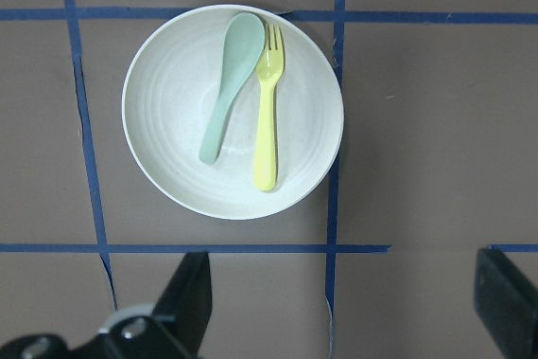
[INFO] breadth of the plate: 19.9 centimeters.
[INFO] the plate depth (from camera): 40.9 centimeters.
